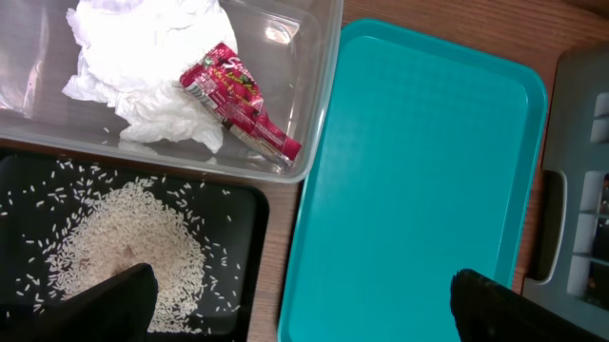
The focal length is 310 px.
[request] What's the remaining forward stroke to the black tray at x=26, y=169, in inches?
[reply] 7.7
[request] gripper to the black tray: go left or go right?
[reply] left
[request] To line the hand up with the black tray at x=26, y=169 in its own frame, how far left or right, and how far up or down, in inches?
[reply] 10.6 to the left; 2.2 down
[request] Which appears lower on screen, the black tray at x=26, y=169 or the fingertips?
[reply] the fingertips
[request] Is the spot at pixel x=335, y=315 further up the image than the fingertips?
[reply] no
